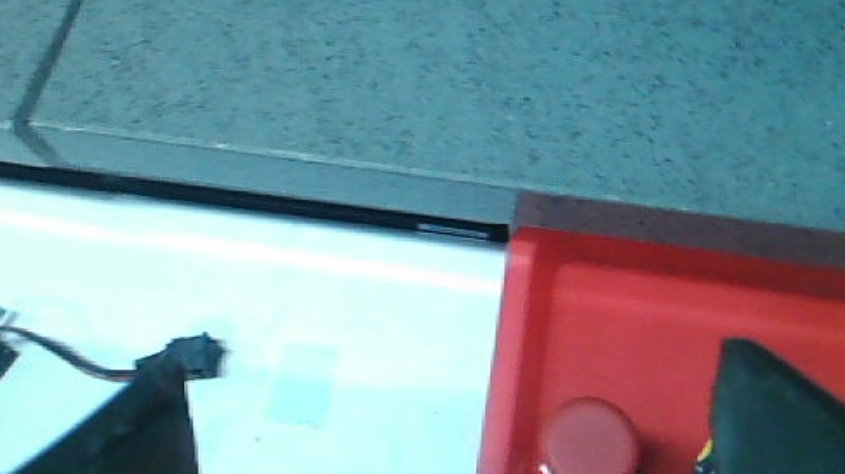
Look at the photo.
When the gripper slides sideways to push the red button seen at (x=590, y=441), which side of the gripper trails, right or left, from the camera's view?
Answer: left
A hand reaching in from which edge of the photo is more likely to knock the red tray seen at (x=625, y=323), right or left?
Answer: right
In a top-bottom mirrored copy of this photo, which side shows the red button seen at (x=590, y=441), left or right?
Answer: right
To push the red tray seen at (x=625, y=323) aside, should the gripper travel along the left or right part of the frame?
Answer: right
